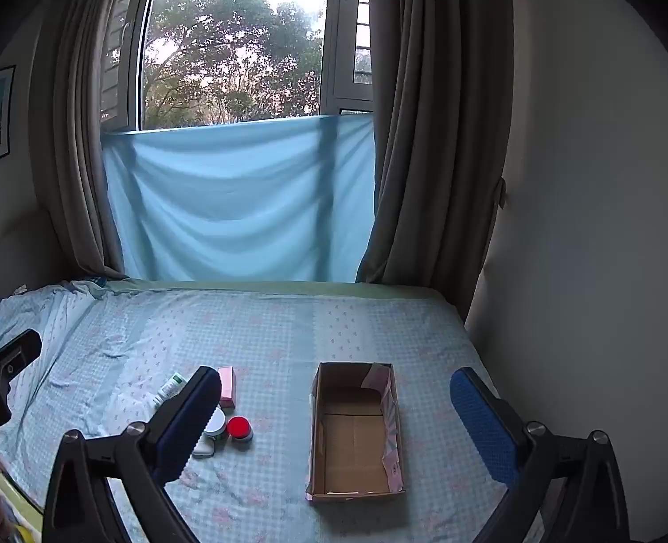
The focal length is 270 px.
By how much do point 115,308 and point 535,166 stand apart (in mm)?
1583

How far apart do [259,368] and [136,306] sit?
53.1cm

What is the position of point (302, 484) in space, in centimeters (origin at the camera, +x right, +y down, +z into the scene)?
(-6.4, 41.3, 40.9)

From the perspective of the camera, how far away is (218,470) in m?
0.406

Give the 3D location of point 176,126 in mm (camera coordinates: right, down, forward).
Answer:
(-692, -659, 934)

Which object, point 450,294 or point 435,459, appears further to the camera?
point 450,294

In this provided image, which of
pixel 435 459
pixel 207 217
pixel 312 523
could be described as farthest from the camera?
pixel 207 217

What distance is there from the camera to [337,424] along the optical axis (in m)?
0.526

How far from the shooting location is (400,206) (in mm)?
956

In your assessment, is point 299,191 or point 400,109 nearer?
point 400,109

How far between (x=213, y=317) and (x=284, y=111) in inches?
32.45

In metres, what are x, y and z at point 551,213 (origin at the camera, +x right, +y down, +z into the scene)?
(0.725, -0.210, 0.683)

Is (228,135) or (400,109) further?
(228,135)

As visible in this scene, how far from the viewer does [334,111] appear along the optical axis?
0.940 meters

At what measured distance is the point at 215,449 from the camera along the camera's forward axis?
44.5 cm

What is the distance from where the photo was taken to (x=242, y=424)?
48.1 cm

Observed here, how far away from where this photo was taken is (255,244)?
121.9 cm

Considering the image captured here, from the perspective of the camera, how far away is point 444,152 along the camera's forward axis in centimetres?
81.7

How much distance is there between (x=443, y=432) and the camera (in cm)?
51.3

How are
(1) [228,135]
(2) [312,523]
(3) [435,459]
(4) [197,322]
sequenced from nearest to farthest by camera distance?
(2) [312,523], (3) [435,459], (4) [197,322], (1) [228,135]

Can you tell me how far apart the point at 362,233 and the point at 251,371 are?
80.4 cm

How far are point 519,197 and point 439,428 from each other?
0.860 m

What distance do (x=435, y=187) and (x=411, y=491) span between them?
0.923 metres
